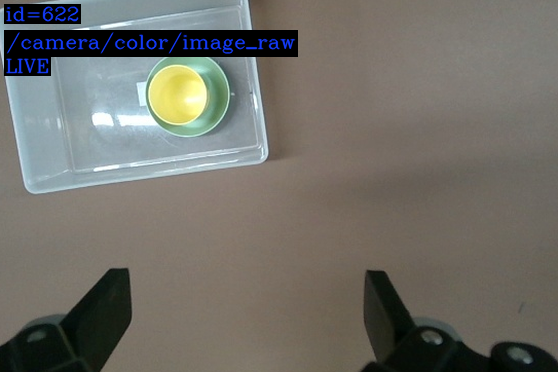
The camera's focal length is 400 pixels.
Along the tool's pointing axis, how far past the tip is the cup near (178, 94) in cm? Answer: Ignoring sideways offset, the cup near (178, 94) is ahead of the fingertips along the approach axis by 38.4 centimetres.
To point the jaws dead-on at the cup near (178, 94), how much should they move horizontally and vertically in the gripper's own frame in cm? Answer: The in-plane displacement between the gripper axis and the cup near (178, 94) amounts to 11.8 centimetres left and 9.7 centimetres up.
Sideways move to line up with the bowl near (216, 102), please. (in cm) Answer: The side offset from the fingertips to the bowl near (216, 102) works out to 6.8 centimetres left.
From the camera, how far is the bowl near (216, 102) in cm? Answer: The range from the camera to the bowl near (216, 102) is 55.4 centimetres.
